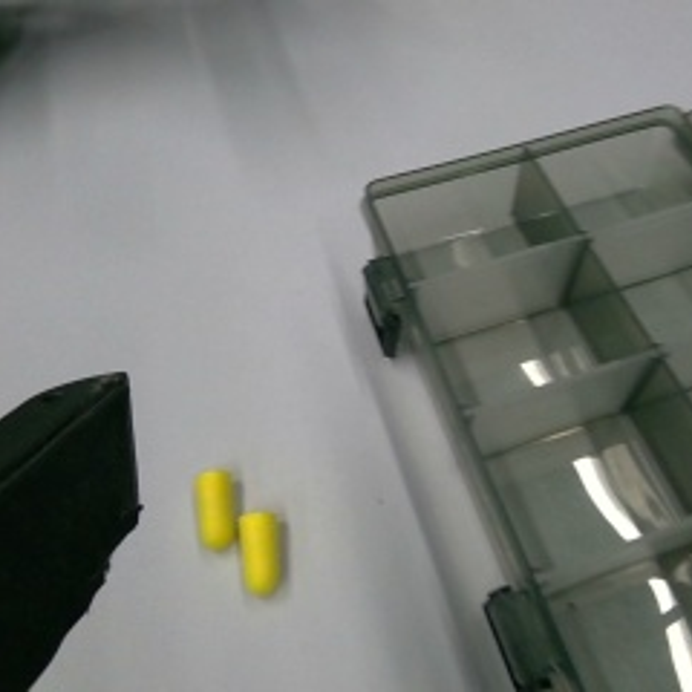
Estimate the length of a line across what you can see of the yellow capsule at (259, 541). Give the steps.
Physical span ≈ 2.4 cm
Endpoints: (257, 513), (263, 594)
Apparent span = √((263 - 257)² + (594 - 513)²) = 81 px
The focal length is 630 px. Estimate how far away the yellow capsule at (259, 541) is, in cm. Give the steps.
Depth = focal length · physical span / apparent span = 630 · 2.4 / 81 = 18.7 cm
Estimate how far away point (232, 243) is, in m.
0.275
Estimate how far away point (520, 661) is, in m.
0.157
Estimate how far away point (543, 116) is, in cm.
30.8
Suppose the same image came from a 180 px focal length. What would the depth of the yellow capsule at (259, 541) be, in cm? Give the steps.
Depth = focal length · physical span / apparent span = 180 · 2.4 / 81 = 5.3 cm
